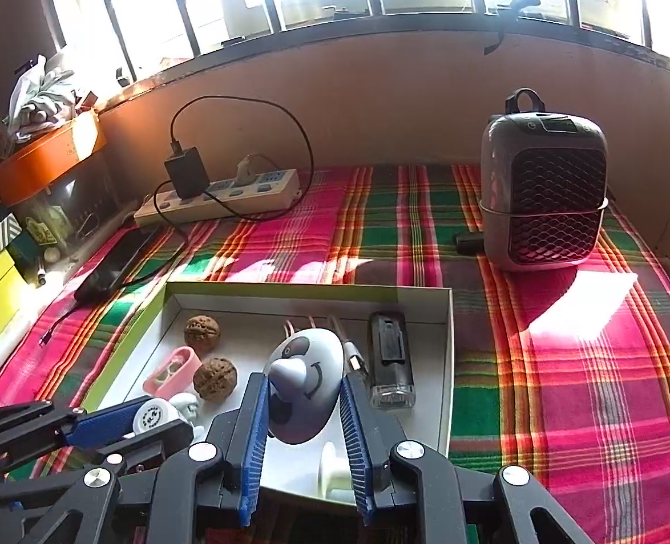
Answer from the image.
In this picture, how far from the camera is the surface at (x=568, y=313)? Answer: Somewhere near 23.5 centimeters.
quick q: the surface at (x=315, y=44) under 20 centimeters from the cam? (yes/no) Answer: No.
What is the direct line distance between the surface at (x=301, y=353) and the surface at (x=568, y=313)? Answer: My estimate is 22.9 centimeters.
